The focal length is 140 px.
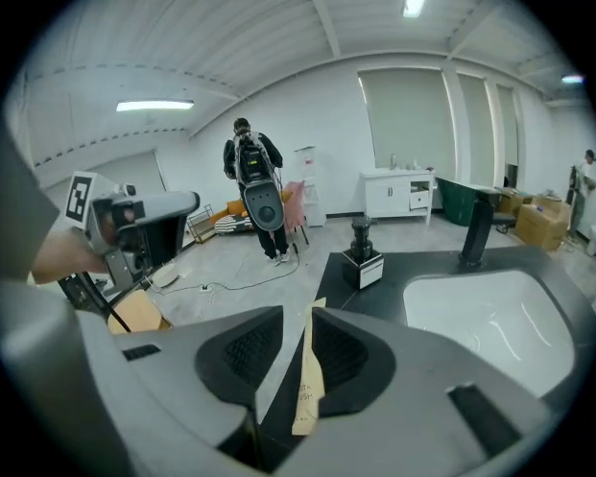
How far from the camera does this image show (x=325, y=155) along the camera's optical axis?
2.33m

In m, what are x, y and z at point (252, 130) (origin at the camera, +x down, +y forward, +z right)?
(-2.262, 2.479, -0.944)

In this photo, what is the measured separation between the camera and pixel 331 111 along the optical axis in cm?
193.5

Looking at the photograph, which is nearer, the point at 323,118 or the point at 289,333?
the point at 289,333

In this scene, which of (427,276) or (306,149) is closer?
(427,276)

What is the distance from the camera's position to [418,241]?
1594 millimetres

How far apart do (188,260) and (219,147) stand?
2.71m

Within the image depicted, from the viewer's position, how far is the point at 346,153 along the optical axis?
2205 millimetres

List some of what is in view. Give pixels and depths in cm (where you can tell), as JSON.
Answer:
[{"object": "dark faucet", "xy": [480, 228]}, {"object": "black dispenser", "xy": [363, 252], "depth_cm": 26.3}]

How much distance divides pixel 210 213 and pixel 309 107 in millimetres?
3484

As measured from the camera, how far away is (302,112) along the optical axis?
2075mm

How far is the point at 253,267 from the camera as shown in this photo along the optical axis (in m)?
1.89

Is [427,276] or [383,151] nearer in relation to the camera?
[427,276]

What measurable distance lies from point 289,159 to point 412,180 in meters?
2.16

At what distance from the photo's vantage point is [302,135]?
2284mm

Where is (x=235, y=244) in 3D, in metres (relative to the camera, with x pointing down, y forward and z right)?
(0.118, 2.691, -1.228)

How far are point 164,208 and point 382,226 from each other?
2.52 metres

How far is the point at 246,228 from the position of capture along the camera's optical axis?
2899 millimetres
